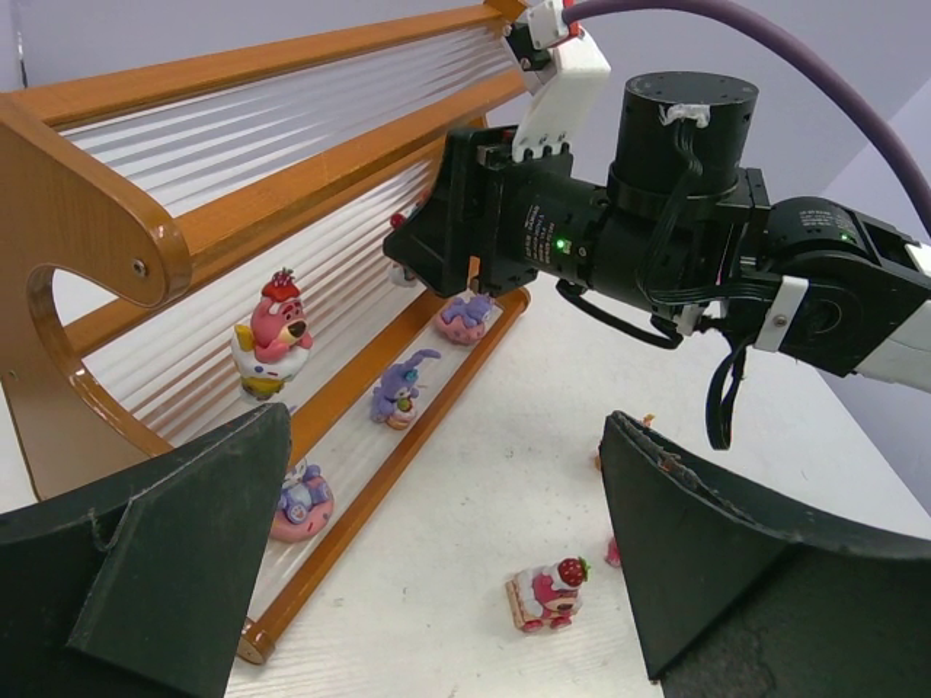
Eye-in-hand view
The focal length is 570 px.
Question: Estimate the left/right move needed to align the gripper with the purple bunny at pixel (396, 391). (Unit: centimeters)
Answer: left: 5.7 cm

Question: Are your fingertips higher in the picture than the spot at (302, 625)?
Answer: yes

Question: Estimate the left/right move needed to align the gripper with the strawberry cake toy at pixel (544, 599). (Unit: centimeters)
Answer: right: 6.7 cm

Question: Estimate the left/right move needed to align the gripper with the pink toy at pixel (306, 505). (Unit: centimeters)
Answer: left: 11.3 cm

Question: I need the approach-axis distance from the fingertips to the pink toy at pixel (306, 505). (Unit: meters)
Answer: 0.099 m

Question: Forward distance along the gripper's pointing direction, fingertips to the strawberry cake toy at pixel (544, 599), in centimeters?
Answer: 5.1 cm

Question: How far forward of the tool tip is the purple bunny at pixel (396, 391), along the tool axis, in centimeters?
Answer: 21.8 cm

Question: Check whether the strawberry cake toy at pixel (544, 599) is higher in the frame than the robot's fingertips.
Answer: no

